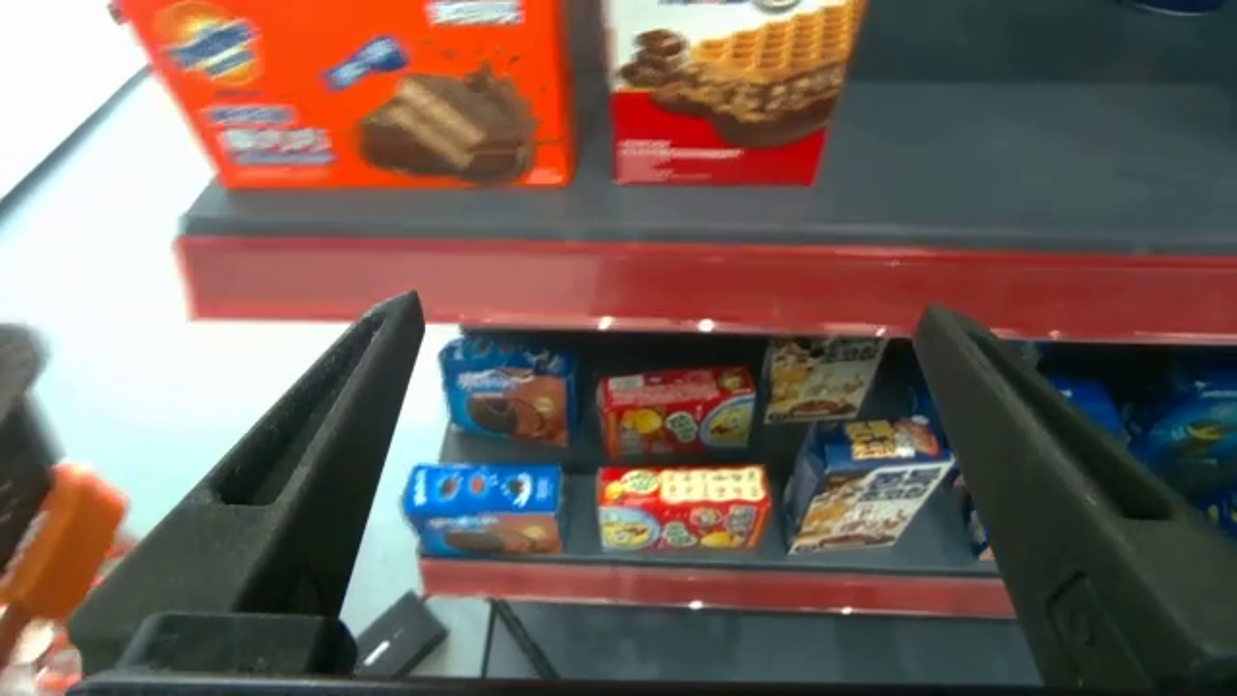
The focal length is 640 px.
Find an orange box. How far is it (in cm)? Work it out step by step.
Position in the image: (377, 87)
Endpoints: (172, 94), (567, 94)
Apparent size = 567 - 172 = 395 px
Real size ≈ 16.9 cm
Distance = focal length * real size / apparent size = 640 * 16.9 / 395 = 27.4 cm
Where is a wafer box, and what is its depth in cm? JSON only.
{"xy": [735, 87], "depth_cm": 26.4}
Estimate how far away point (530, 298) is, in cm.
29.1
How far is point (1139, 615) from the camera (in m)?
0.072
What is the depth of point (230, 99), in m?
0.274
